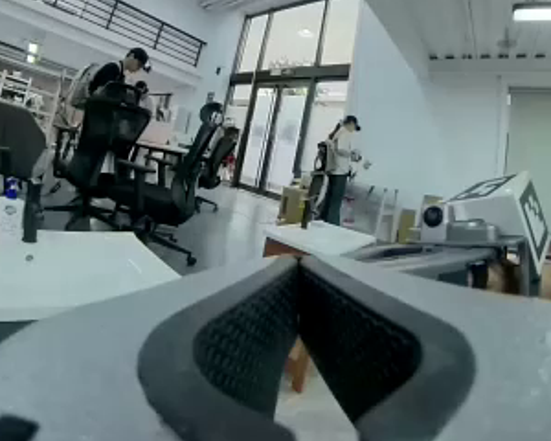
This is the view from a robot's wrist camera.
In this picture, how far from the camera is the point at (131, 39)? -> 16.4 feet
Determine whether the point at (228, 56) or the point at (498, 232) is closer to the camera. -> the point at (498, 232)
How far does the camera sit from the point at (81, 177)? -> 5.7 feet
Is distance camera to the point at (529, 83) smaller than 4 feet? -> no
